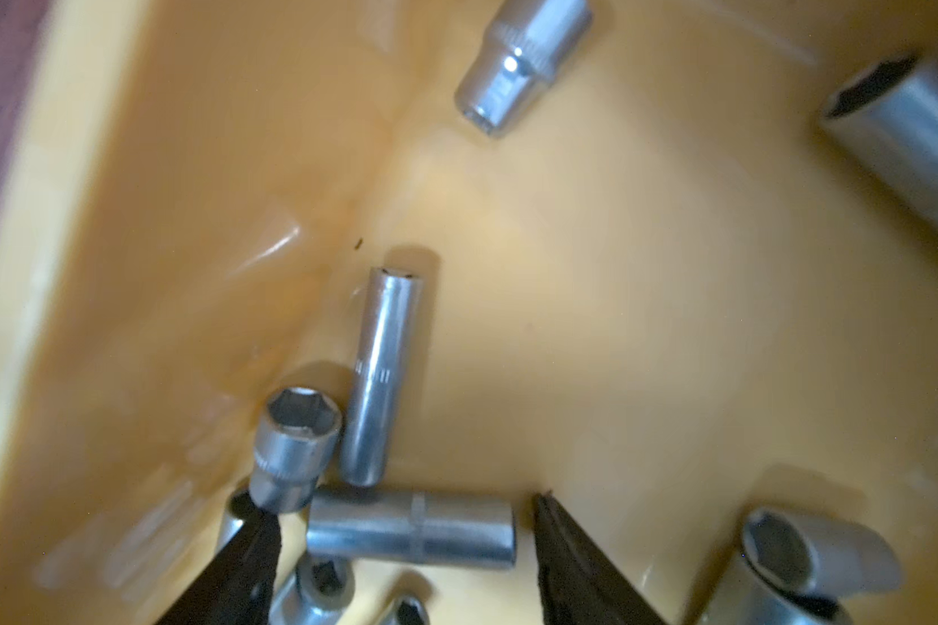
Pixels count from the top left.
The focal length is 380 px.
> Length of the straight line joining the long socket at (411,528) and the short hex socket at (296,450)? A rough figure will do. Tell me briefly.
Around 3cm.
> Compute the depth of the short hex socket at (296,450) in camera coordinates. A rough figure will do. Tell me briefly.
Its depth is about 8cm.
